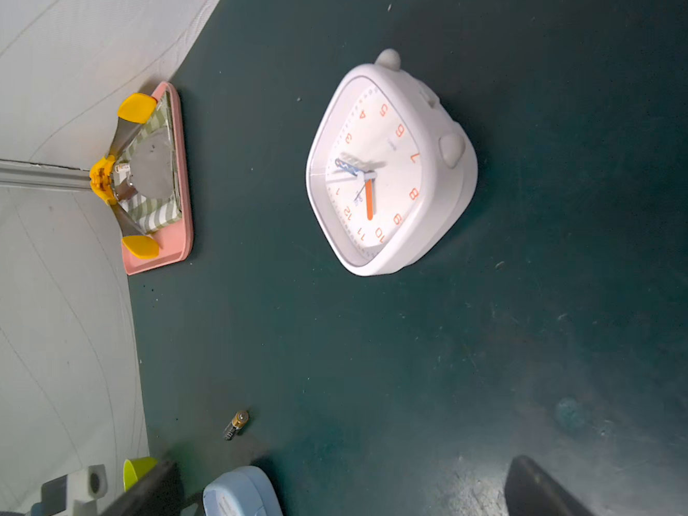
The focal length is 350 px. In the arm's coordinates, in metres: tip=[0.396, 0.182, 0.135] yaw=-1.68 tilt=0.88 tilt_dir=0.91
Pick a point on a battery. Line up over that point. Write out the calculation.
Battery: pixel (238, 424)
Spot straight below the gripper: (512, 380)
Error right in the image ~ -0.278 m
Error up in the image ~ -0.106 m
Image right, in the arm's axes = (cos(yaw), sin(yaw)) = (cos(-1.68), sin(-1.68)) = (-0.109, -0.994)
Image up, in the arm's axes = (-sin(yaw), cos(yaw)) = (0.994, -0.109)
Move = error right * image right + error up * image up = -0.278 * (-0.109, -0.994) + (-0.106) * (0.994, -0.109) = (-0.075, 0.288) m
Goal = tip + move = (0.396, 0.182) + (-0.075, 0.288) = (0.321, 0.470) m
Distance to move = sqrt((-0.075)**2 + 0.288**2) = 0.298 m
Lined up before the move (within 0.02 m)? 0.298 >= 0.02, so no
